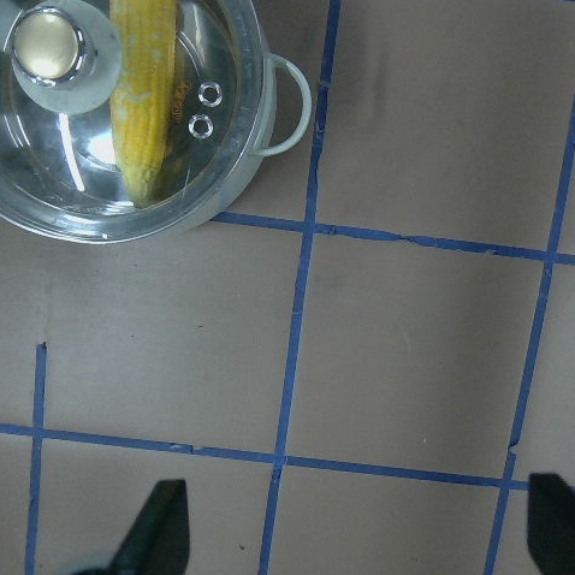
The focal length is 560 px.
Weighing the corn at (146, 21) against the lid at (23, 72), the one closer to the hand is the lid.
